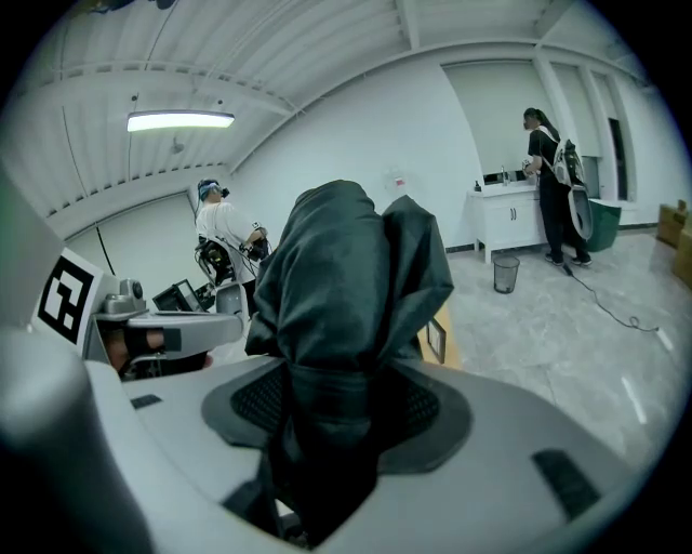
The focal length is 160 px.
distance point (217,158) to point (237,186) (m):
0.73
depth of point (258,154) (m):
2.37
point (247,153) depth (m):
2.32
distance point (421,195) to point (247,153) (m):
3.04
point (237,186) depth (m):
2.89
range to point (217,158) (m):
2.22
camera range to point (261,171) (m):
2.52
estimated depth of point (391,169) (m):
1.68
